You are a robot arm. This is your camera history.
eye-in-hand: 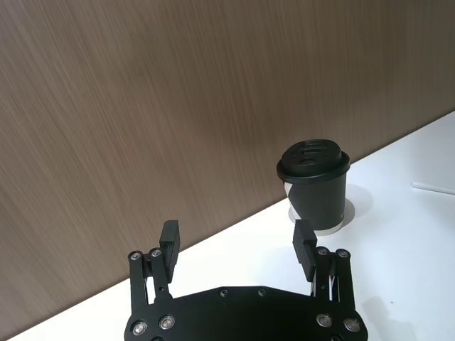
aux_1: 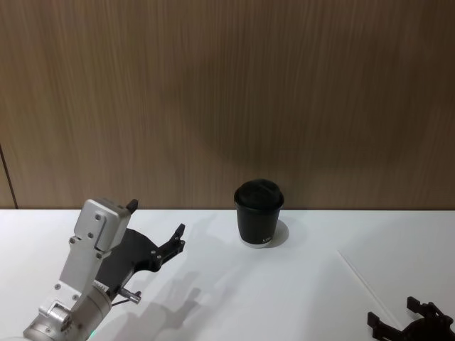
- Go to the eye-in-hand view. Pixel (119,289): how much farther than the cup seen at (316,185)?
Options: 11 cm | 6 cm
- 6 cm
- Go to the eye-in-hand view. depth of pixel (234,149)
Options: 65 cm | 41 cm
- 41 cm
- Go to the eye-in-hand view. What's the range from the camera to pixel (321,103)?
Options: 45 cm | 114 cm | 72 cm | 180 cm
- 45 cm
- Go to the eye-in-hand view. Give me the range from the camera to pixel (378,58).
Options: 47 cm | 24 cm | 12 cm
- 47 cm
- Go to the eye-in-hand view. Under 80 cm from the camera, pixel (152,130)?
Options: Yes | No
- Yes
